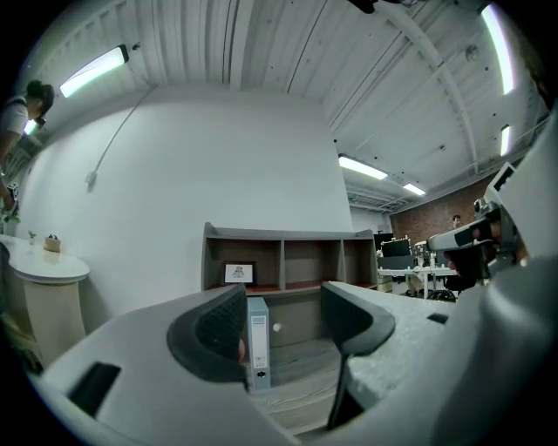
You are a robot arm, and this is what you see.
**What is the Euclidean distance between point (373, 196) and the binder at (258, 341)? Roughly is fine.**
About 4.2 m.

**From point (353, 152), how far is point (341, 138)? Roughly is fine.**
About 0.4 m.

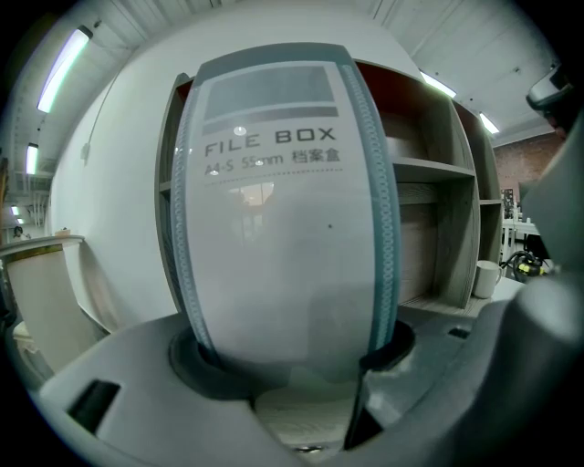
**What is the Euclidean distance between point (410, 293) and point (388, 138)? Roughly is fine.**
About 0.4 m.

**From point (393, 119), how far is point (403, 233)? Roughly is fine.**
About 0.3 m.

